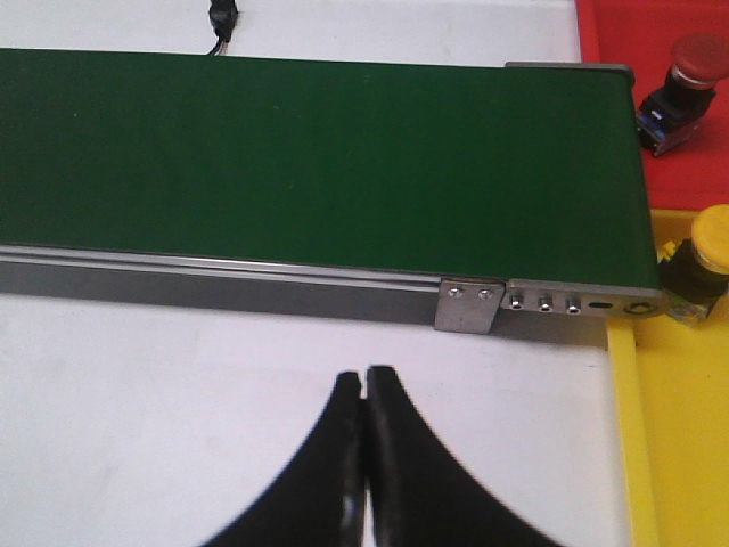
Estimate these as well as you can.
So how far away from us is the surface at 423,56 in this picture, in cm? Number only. 46.0
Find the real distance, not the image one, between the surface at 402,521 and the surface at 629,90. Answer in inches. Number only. 13.7
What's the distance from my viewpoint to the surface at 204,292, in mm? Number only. 345
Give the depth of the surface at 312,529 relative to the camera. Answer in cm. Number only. 6.3
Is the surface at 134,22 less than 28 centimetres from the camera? no
